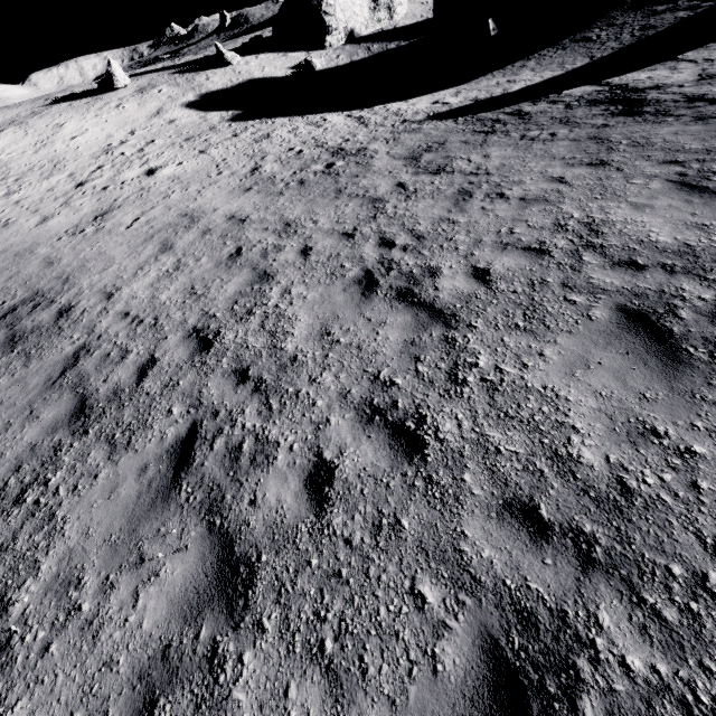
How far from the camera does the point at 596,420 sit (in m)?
3.51

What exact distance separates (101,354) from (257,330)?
3.22m

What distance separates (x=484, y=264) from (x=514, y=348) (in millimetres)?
2156

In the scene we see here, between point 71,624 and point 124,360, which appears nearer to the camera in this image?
point 71,624

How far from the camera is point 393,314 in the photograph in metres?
5.64

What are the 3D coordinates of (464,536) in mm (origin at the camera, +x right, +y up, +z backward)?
(914, -1526, -3062)

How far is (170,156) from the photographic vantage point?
1817 centimetres

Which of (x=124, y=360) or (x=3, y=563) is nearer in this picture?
(x=3, y=563)

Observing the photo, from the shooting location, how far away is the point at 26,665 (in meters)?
3.24

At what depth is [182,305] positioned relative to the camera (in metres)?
7.46

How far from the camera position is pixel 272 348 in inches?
225

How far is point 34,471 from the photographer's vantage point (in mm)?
4973

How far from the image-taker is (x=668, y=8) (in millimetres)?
19781

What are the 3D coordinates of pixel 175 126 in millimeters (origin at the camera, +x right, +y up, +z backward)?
(-11408, 14409, -22328)

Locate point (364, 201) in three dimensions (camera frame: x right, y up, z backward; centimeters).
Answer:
(17, 430, -986)

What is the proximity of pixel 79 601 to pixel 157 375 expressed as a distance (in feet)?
10.6

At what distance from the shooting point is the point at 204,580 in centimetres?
338

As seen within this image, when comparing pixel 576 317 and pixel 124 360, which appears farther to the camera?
pixel 124 360

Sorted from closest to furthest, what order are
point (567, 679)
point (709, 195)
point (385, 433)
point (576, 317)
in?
point (567, 679) < point (385, 433) < point (576, 317) < point (709, 195)

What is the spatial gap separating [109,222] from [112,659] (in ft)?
45.0

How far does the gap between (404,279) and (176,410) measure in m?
4.23

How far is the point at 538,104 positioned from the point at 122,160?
64.9ft

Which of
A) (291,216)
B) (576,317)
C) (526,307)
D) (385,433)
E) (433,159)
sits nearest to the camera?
(385,433)
